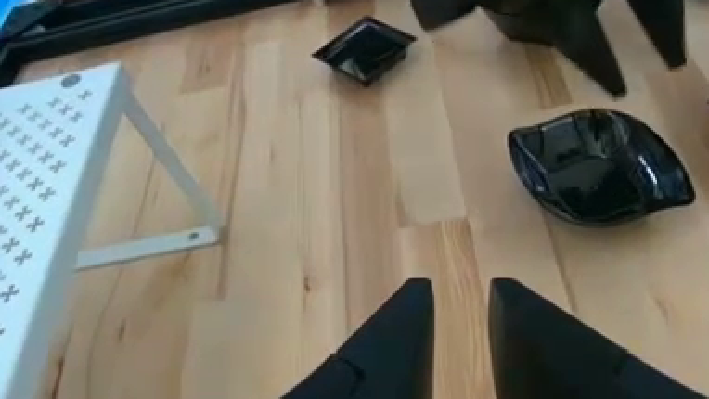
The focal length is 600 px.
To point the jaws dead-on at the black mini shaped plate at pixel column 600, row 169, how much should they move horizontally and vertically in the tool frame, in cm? right by 10.0, then down by 4.5
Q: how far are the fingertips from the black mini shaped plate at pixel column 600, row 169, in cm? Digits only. 26.2
